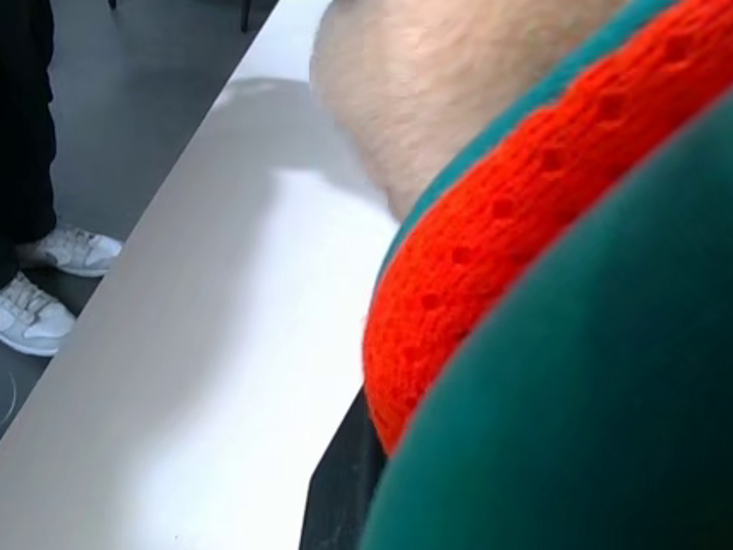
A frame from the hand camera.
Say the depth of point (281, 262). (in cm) 32.4 cm
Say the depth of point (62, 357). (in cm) 27.6 cm
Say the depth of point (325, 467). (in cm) 7.1 cm
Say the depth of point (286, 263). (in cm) 32.3 cm
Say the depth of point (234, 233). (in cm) 33.6 cm
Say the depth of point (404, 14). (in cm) 8.1 cm
